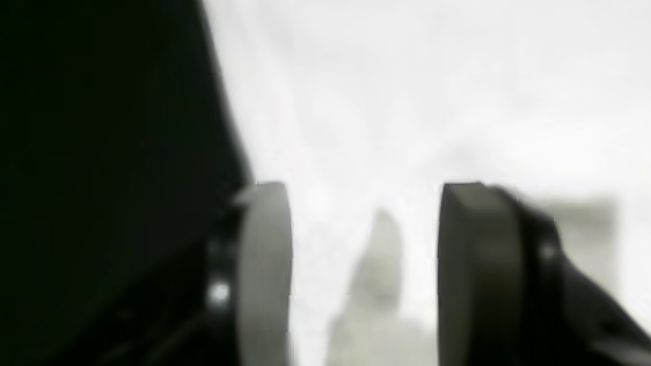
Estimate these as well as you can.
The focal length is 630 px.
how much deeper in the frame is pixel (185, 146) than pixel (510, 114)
~8.3 cm
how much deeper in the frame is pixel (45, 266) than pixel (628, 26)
~14.9 cm
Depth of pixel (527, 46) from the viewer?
~17.5 cm
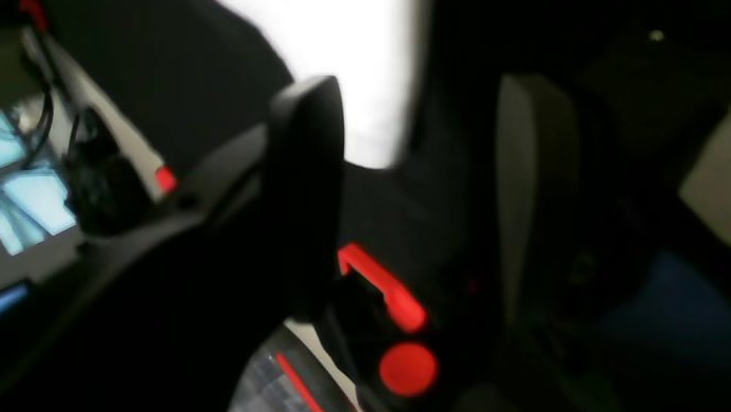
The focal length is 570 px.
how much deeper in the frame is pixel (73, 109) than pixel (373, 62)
~63.9 cm
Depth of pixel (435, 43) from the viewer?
~17.0 cm
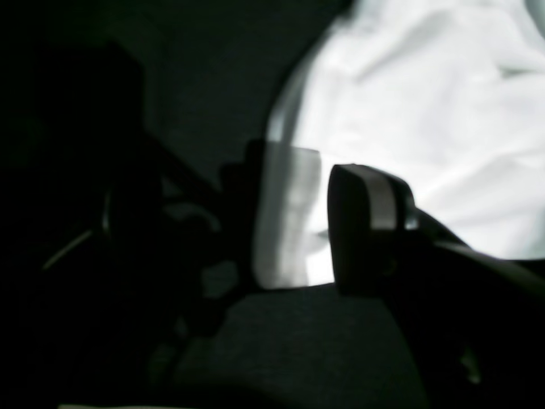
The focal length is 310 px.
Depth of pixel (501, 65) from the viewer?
~16.4 cm
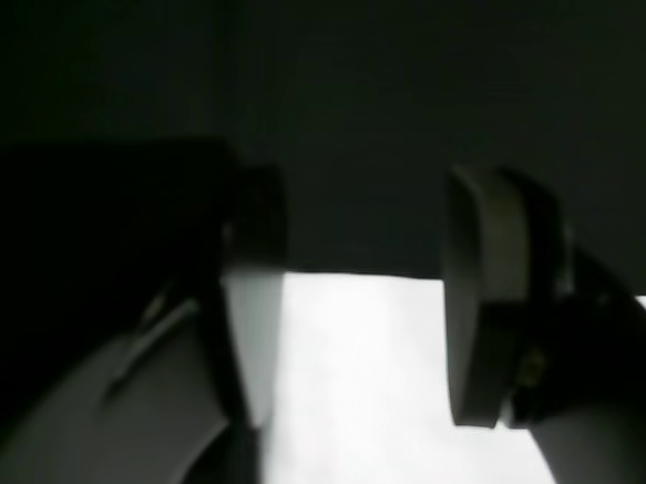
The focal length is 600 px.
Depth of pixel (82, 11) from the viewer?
~16.4 cm
